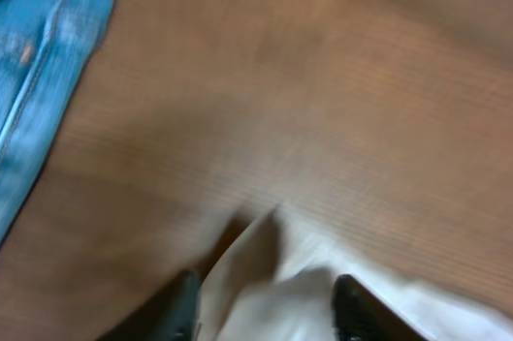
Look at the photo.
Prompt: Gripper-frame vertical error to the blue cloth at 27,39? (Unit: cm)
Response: Move 6.6 cm up.

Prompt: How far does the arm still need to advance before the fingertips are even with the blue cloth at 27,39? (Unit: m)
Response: I'd say 0.076 m.

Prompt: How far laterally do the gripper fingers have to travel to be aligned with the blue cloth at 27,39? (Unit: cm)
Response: Estimate: 10.4 cm left.

